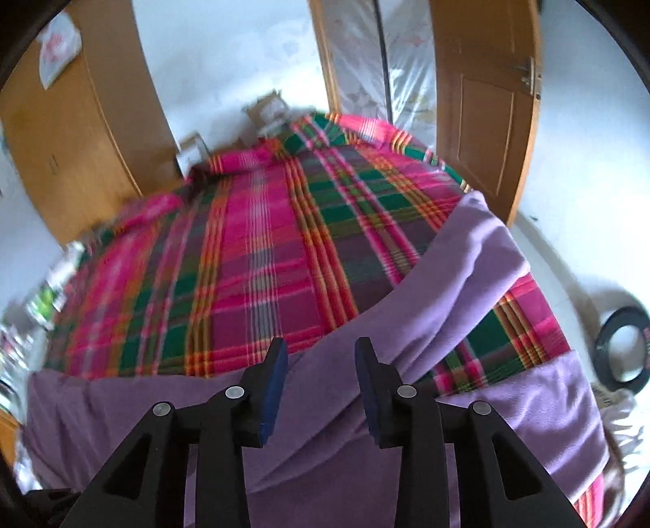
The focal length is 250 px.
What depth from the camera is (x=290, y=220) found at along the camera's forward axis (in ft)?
1.002

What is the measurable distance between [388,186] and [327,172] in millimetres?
108

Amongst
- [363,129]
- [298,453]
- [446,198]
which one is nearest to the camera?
[298,453]

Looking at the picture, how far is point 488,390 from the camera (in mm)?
135

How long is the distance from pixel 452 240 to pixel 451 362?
0.401 ft

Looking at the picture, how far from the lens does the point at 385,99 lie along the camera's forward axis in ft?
4.595

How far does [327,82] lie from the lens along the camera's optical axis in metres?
1.082

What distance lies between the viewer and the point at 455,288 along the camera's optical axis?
17.5 cm

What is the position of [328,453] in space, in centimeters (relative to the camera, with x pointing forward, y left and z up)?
(12.7, -0.3, -10.6)

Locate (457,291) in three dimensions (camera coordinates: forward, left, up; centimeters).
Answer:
(17.6, -10.4, -1.0)

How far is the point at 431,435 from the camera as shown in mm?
55

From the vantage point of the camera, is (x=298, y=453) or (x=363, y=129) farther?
(x=363, y=129)

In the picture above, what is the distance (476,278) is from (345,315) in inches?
4.89

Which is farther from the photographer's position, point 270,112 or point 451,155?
point 451,155

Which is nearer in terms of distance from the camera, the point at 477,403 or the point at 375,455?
the point at 477,403

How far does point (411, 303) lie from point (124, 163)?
47.25 inches

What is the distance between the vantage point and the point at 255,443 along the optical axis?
62 millimetres

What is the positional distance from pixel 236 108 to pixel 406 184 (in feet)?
4.296

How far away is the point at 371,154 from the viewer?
40.7cm

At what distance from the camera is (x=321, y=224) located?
289mm

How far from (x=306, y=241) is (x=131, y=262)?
0.991 ft

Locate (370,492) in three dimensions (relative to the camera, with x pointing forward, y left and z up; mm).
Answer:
(110, -29, -130)

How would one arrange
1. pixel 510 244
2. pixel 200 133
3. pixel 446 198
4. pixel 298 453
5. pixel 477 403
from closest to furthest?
pixel 477 403, pixel 298 453, pixel 510 244, pixel 446 198, pixel 200 133
